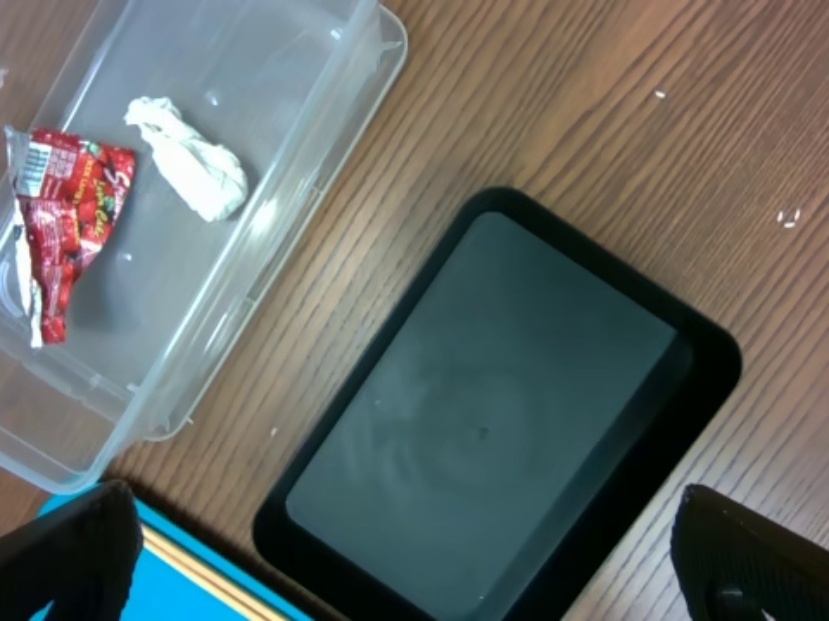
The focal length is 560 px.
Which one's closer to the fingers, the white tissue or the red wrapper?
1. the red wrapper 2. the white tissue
2.
